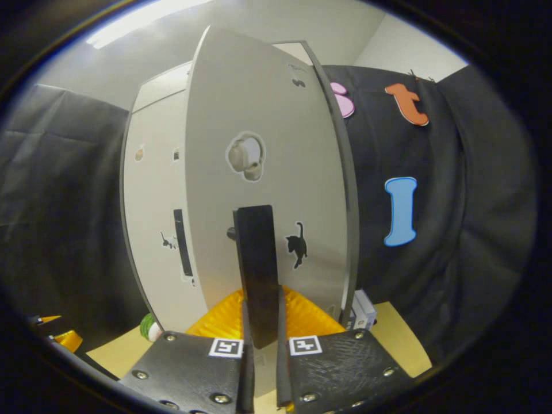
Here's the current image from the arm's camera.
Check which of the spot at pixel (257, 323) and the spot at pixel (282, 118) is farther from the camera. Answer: the spot at pixel (282, 118)
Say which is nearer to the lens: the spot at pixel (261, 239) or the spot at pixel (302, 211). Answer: the spot at pixel (261, 239)
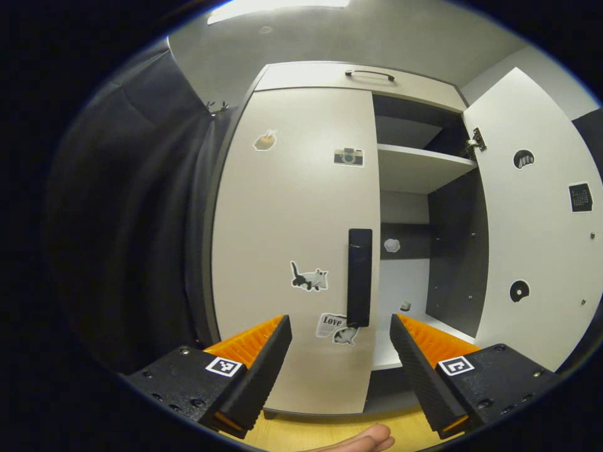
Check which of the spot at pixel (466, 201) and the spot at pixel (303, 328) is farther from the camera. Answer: the spot at pixel (466, 201)
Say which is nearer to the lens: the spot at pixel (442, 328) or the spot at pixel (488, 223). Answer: the spot at pixel (488, 223)
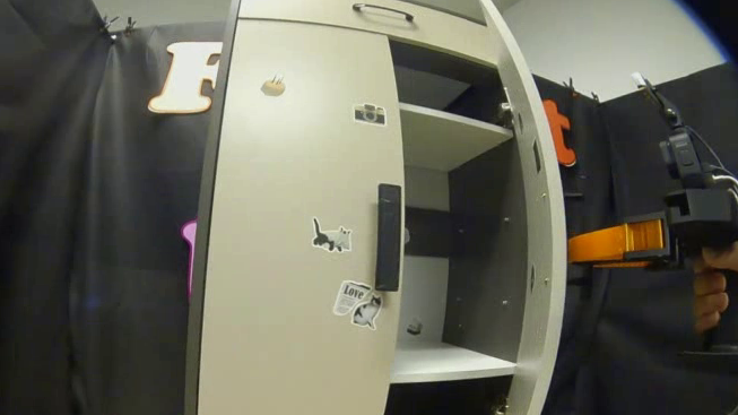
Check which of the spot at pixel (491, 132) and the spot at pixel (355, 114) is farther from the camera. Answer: the spot at pixel (491, 132)
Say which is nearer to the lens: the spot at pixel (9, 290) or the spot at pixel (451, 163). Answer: the spot at pixel (9, 290)
